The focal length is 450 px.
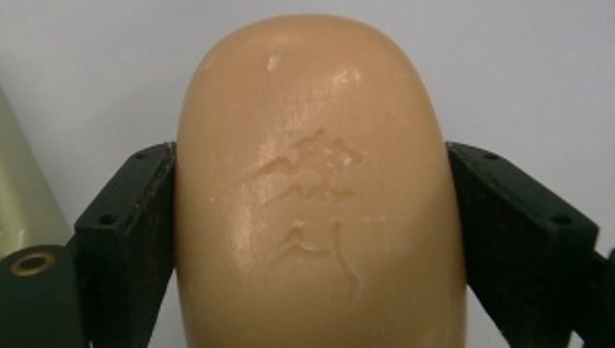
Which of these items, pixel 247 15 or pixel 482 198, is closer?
pixel 482 198

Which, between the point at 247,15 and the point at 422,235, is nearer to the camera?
the point at 422,235

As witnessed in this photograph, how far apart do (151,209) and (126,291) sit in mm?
15

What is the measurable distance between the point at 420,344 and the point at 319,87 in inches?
1.88

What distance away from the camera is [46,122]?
0.178m

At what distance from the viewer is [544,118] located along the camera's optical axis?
19.2cm

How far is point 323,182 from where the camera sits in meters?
0.078

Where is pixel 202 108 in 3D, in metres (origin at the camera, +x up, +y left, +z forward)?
(0.013, 0.021, 0.085)

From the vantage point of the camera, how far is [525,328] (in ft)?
0.250

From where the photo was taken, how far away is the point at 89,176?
17.3cm

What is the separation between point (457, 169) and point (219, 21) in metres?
0.145

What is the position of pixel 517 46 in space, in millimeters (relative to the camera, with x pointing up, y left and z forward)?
(56, -92, 202)

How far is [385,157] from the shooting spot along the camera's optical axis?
0.081 meters

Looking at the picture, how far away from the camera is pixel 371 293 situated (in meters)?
0.076

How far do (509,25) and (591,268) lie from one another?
0.163 metres

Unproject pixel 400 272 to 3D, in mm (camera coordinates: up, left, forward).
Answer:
(-17, -15, 78)

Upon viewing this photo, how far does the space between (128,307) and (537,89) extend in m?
0.188

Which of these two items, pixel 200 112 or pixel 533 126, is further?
pixel 533 126

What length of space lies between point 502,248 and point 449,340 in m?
0.019

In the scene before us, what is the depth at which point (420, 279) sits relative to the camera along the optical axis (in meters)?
0.080

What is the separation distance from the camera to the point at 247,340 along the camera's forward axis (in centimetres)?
7.4
